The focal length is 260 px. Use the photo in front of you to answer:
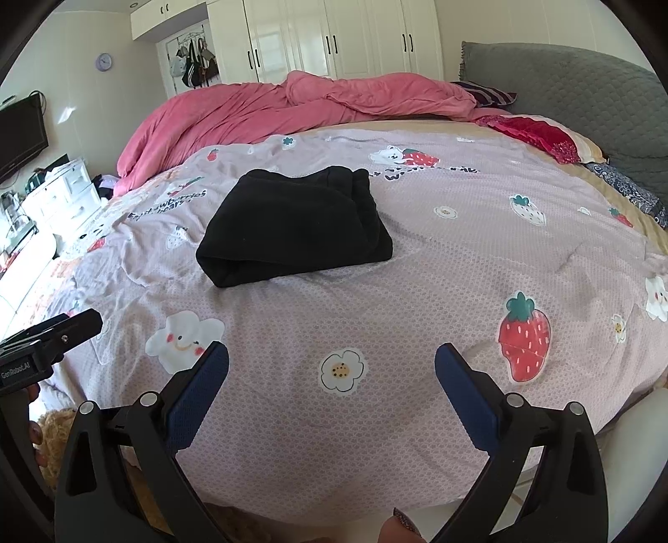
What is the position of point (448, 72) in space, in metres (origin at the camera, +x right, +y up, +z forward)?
(1.296, 2.250, 1.960)

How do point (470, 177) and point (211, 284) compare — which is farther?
point (470, 177)

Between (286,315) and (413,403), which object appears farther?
(286,315)

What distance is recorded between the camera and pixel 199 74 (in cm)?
211.4

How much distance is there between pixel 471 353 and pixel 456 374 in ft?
0.312

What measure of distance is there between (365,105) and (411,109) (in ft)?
0.700

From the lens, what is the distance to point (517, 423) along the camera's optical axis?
0.050 metres

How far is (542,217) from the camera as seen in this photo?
0.941ft

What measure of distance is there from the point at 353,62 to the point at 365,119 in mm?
1715

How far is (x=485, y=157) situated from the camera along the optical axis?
1.572 feet

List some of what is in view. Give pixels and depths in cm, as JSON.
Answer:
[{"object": "bedsheet", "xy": [417, 272], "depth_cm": 23.5}]

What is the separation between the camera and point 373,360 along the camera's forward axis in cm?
17.6

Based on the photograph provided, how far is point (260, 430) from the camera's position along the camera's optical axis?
0.149 metres

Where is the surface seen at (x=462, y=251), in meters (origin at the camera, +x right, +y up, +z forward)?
(0.135, 0.024, 0.242)

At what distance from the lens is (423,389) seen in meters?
0.153

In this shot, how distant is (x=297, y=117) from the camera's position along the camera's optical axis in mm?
967

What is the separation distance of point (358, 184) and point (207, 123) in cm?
98.3

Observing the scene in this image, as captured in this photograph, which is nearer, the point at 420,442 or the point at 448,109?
the point at 420,442
